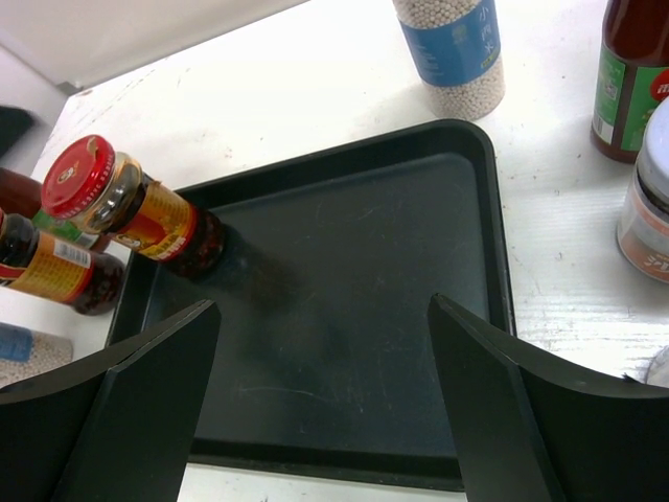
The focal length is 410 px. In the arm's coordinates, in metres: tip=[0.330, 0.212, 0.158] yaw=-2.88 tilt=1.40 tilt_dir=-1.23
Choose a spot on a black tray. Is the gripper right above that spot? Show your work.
Black tray: at (349, 232)
Going straight down, the gripper lands at: (427, 379)
Offset right in the image ≈ -0.047 m
Offset up in the image ≈ 0.118 m
Image right, in the arm's axes = (cos(yaw), sin(yaw)) = (cos(-2.88), sin(-2.88)) = (-0.966, -0.259)
Image up, in the arm's axes = (-sin(yaw), cos(yaw)) = (0.259, -0.966)
Move = offset right · image right + offset up · image up = -0.047 · (-0.966, -0.259) + 0.118 · (0.259, -0.966) = (0.076, -0.102) m
Target = tip + move = (0.330, 0.212) + (0.076, -0.102) = (0.406, 0.110) m
Distance to move = √(0.076² + (-0.102)²) = 0.127 m
Lined up (within 0.02 m)? 0.127 ≥ 0.02, so no
